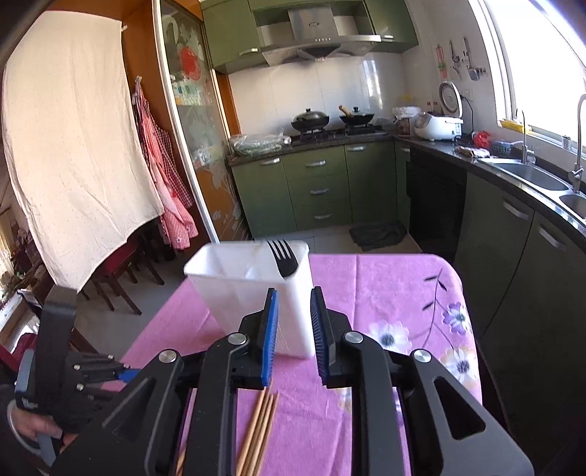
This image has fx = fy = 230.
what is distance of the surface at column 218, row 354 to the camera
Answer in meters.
It's about 0.068 meters away.
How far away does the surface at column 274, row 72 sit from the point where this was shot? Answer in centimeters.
About 168.0 centimeters.
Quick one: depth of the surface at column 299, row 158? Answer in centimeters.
Estimated at 160.8 centimeters.
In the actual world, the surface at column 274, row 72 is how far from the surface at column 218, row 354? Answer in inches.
roughly 90.3 inches
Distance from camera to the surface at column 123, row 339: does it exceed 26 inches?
yes
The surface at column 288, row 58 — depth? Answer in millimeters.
The depth is 1492 millimeters.
